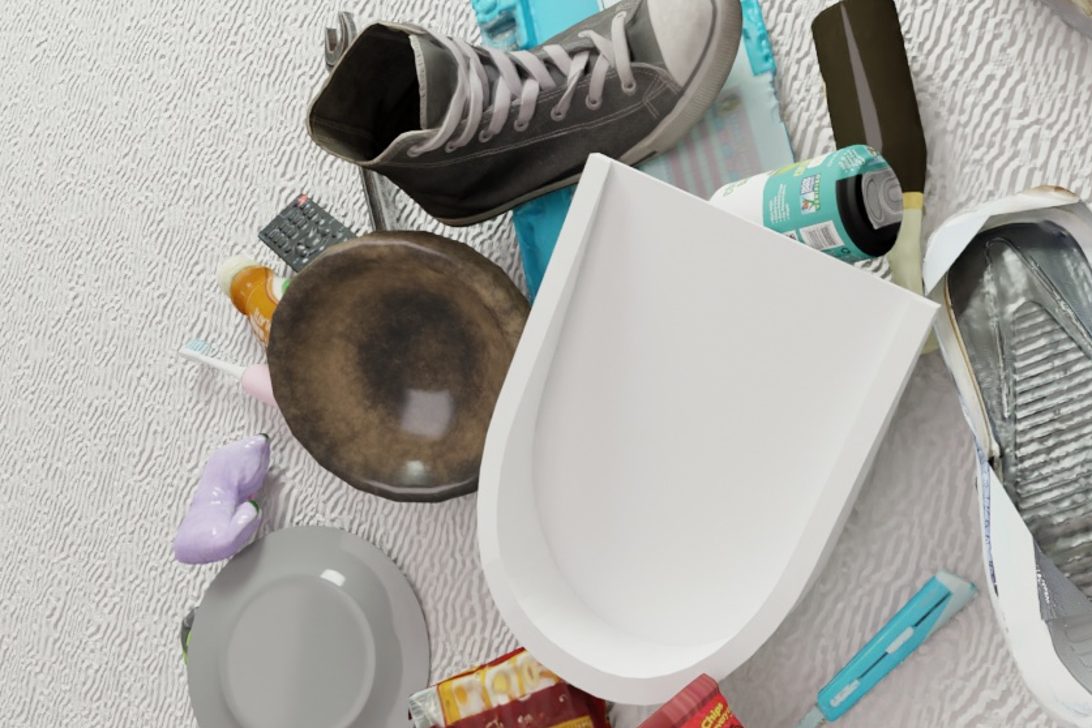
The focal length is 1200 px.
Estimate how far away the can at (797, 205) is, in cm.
60.7
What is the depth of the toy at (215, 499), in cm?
82.6
